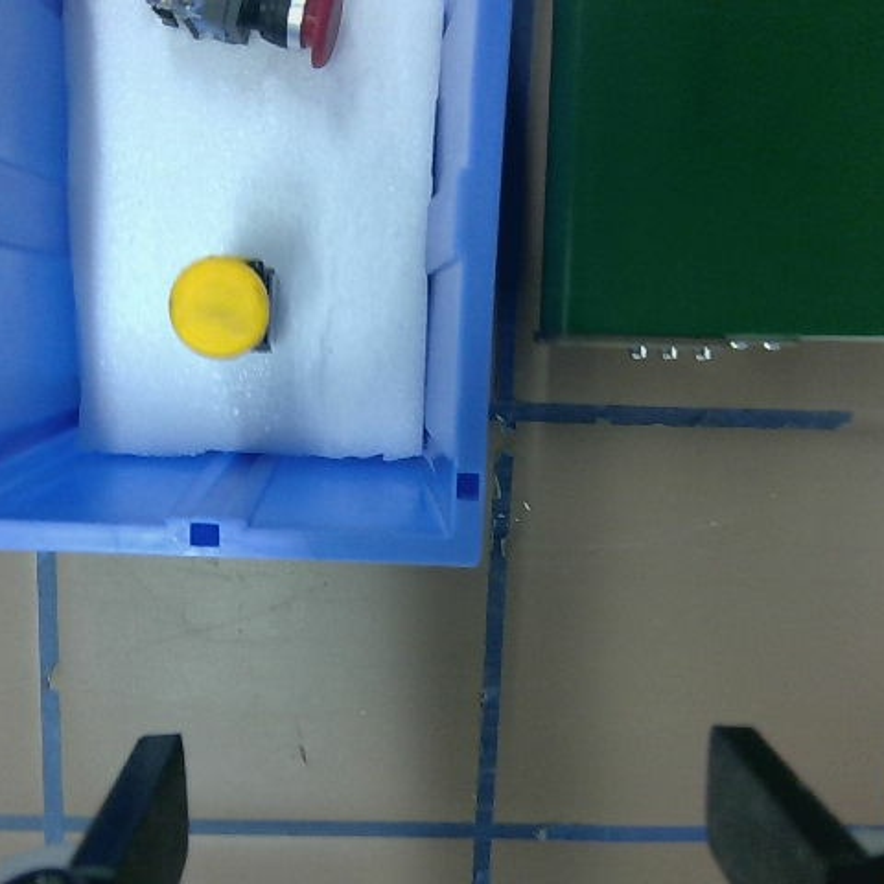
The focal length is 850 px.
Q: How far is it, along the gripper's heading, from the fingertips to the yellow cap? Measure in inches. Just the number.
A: 7.0
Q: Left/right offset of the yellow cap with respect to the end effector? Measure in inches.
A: 2.9 to the left
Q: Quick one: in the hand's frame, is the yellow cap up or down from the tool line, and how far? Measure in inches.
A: 3.6 up
